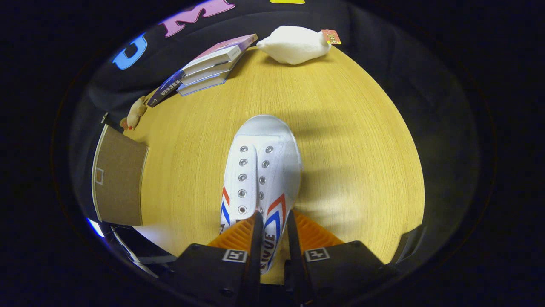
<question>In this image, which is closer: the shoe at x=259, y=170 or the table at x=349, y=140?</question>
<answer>Should be the shoe.</answer>
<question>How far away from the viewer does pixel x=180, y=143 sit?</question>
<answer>Estimated at 24.7 centimeters.</answer>
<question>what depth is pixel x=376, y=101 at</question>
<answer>19.8 centimeters, roughly.</answer>
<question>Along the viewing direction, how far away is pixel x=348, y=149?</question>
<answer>Its depth is about 17.8 centimeters.</answer>
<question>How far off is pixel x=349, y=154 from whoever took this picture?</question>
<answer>I'd estimate 17.6 centimeters.</answer>
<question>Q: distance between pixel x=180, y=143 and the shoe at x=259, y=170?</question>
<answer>21.9 centimeters</answer>
